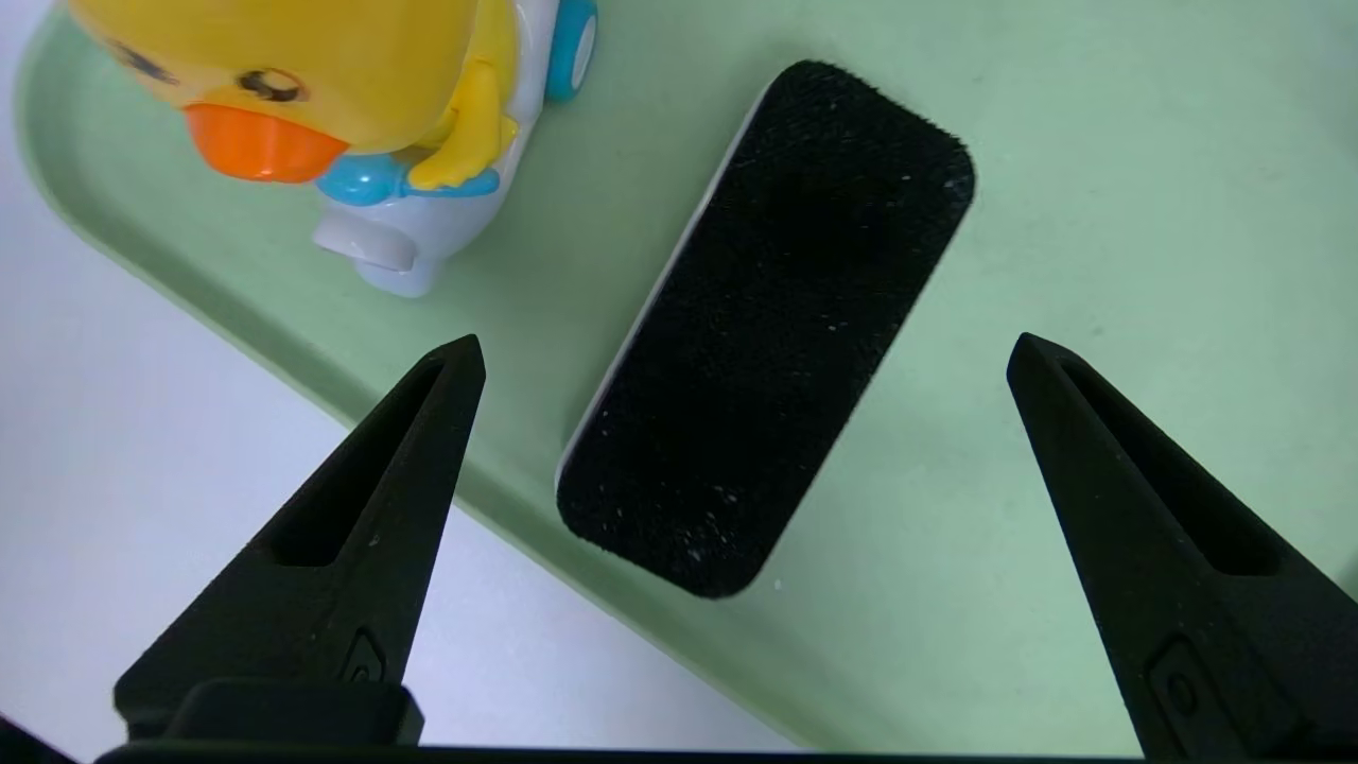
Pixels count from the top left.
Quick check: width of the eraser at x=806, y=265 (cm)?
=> Measured across, the eraser at x=806, y=265 comes to 5.4 cm.
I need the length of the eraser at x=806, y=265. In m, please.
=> Tip to tip, the eraser at x=806, y=265 measures about 0.121 m.
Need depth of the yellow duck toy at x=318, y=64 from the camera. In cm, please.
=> The camera sees the yellow duck toy at x=318, y=64 at a depth of 8.3 cm.
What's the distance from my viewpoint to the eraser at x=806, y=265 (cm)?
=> Along the camera's viewing axis, the eraser at x=806, y=265 is 15.7 cm out.
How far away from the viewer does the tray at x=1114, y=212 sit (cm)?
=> In this image, the depth of the tray at x=1114, y=212 is roughly 18.8 cm.
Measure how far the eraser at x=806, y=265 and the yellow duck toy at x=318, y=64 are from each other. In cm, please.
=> The real-world distance between the eraser at x=806, y=265 and the yellow duck toy at x=318, y=64 is approximately 10.4 cm.
